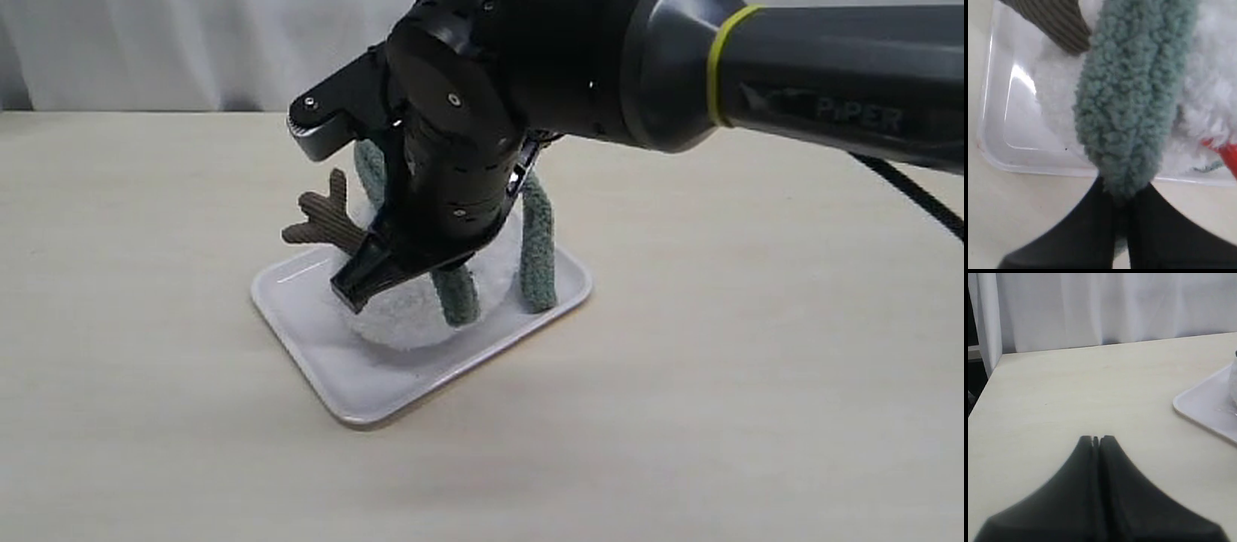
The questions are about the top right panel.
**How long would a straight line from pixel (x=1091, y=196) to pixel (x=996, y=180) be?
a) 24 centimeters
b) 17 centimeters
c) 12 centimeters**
b)

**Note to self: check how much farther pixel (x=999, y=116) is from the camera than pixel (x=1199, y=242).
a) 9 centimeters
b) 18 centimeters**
b)

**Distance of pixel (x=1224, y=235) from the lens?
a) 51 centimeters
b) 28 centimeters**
b)

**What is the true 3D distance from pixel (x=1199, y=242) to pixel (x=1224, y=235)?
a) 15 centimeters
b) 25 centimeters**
b)

